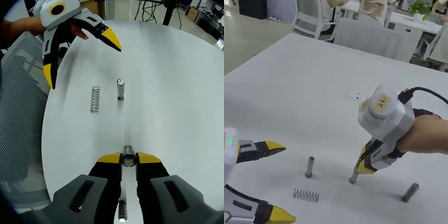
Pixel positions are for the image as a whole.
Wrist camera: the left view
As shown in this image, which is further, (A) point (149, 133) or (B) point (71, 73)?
(B) point (71, 73)

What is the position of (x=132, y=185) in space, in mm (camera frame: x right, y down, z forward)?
(32, 138, 144)

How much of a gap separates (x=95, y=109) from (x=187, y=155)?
215mm

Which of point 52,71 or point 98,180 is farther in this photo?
point 52,71

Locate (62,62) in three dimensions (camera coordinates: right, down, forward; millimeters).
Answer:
(-160, -149, 252)

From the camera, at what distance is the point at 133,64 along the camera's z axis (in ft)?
0.717

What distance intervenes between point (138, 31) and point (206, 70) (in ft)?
0.945

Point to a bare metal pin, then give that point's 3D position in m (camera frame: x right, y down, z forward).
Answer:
[121,88], at (0.013, -0.036, 0.147)

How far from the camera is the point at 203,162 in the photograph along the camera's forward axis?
0.131 metres

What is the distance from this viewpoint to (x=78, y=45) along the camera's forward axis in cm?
26.9

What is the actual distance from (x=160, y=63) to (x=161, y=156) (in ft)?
0.740

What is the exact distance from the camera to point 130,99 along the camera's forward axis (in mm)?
193

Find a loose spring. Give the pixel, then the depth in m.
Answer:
[95,99], 0.201 m

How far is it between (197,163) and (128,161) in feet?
0.588

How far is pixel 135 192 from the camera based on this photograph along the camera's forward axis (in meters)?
0.139

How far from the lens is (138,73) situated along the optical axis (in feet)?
0.687

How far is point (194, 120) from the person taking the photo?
164mm

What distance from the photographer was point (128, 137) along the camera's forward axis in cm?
17.2

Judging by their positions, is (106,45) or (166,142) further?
(106,45)
